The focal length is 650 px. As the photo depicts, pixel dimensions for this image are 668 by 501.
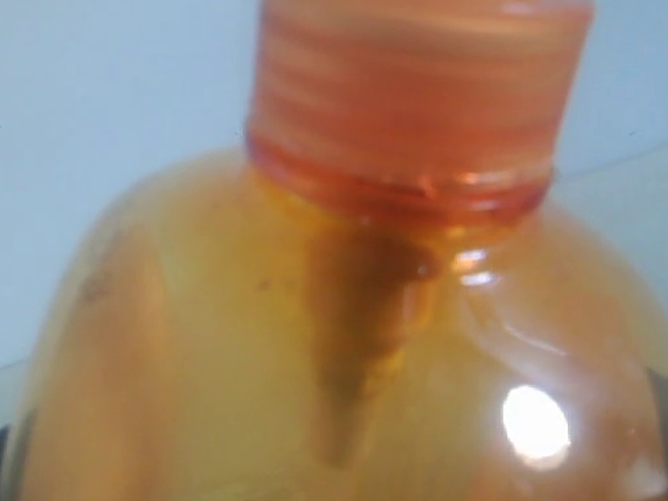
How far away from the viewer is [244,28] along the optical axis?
1.242 ft

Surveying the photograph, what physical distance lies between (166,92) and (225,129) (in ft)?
0.137

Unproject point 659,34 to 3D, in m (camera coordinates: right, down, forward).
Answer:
(0.190, -0.126, 0.375)

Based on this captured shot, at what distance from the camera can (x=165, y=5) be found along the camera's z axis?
1.223 feet

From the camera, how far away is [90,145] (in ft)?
1.381

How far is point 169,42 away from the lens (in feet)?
1.260

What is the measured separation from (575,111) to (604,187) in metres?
0.052

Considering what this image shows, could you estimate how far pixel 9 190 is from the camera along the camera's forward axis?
0.439 m

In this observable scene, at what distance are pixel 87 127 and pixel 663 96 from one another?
14.17 inches

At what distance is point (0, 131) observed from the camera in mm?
417

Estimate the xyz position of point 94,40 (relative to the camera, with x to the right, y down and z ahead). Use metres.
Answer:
(-0.142, -0.124, 0.385)

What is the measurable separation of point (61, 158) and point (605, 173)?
355mm

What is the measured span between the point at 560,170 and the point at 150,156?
27.0cm

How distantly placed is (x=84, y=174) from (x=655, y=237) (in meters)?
0.352

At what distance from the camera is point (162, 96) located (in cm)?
40.2

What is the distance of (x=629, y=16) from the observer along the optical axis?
0.369 metres

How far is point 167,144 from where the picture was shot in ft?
1.377

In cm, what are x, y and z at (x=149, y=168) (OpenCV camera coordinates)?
(-12.1, -5.4, 42.8)
